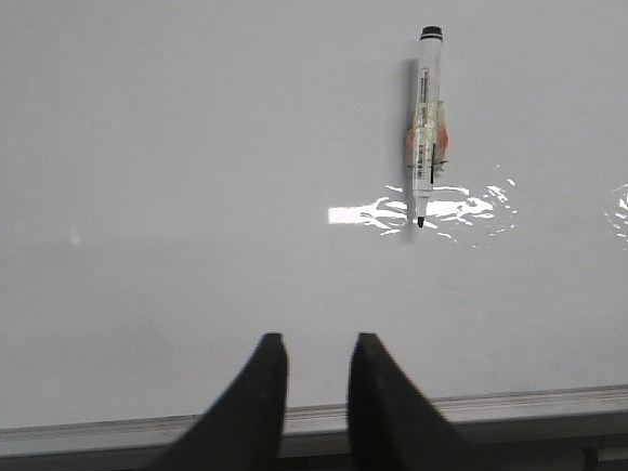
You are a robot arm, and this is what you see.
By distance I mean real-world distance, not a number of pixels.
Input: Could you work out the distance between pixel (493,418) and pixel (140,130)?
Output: 12.7 inches
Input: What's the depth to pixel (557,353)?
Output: 15.4 inches
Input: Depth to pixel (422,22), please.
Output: 15.0 inches
